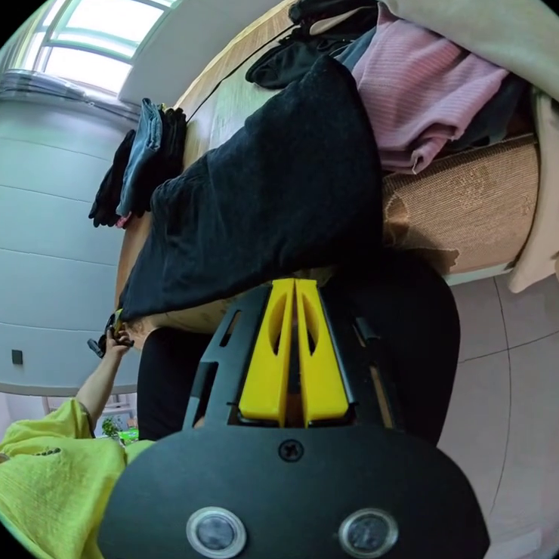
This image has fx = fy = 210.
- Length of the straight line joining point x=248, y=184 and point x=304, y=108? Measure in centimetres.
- They're about 8.1 centimeters apart.
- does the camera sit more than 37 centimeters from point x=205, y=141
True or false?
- true
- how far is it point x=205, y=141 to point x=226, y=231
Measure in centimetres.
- It's about 41.4 centimeters.
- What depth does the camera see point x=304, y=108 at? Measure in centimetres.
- Roughly 12.7 centimeters.
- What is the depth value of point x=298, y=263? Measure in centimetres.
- It's 16.1 centimeters away.
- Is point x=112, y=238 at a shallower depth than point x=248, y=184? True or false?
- false
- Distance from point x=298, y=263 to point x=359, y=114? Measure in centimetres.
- About 11.6 centimeters.
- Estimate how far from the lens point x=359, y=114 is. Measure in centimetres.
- 10.9 centimeters or so.
